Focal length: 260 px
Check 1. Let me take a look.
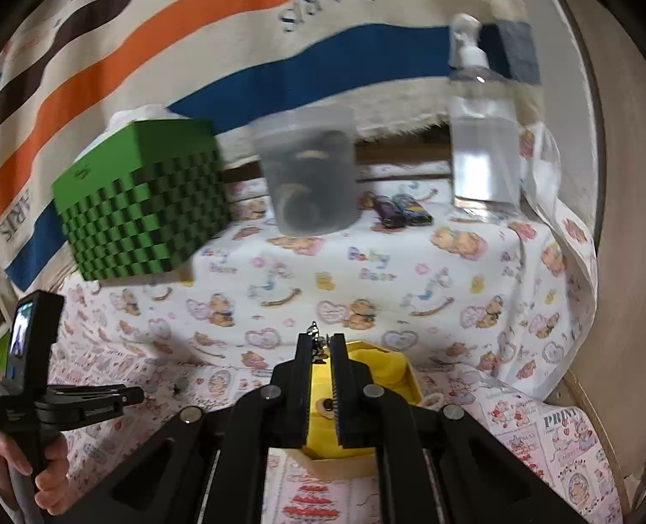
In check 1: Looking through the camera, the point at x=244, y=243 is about 21.6 centimeters away.
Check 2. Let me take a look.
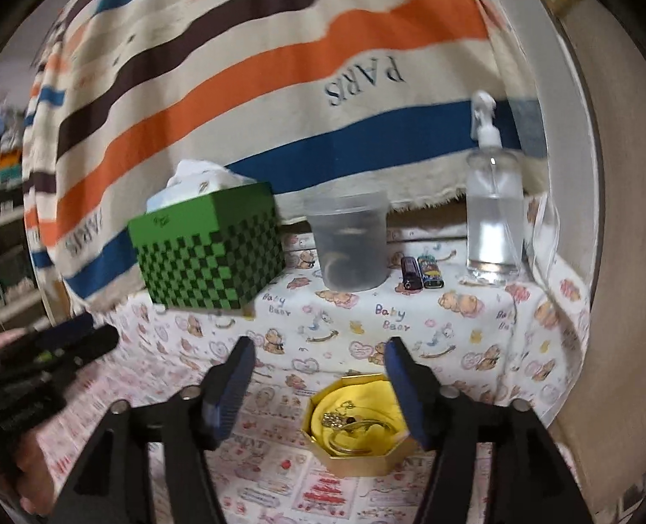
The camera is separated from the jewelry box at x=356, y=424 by 23.9 centimeters.
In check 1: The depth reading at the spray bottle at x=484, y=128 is 18.3 centimeters.
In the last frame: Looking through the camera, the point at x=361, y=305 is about 25.9 centimeters away.
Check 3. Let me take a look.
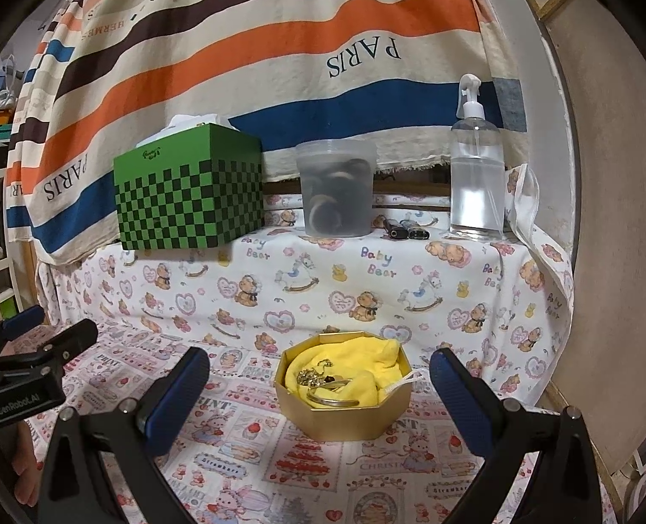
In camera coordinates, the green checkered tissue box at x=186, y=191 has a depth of 24.0 centimeters.
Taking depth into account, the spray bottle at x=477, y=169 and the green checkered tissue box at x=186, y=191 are 32.5 centimeters apart.
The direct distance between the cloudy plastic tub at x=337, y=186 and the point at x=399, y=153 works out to 10.0 centimeters.
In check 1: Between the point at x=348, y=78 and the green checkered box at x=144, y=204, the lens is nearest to the green checkered box at x=144, y=204.
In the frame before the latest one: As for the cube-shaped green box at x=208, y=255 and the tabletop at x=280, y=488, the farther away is the cube-shaped green box.
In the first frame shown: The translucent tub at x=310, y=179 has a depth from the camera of 19.7 centimeters.
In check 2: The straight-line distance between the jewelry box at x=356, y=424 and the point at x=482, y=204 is 27.7 centimeters.
